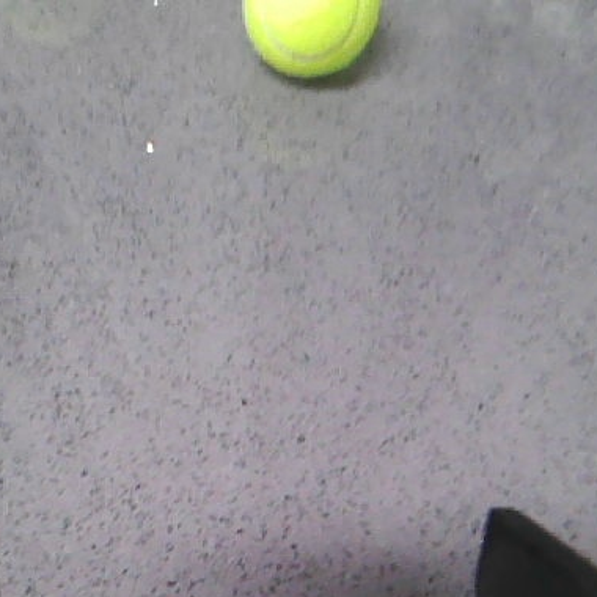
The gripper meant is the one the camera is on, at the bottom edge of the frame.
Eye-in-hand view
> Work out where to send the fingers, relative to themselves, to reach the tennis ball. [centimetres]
2.8cm right, 8.4cm up and 30.1cm forward
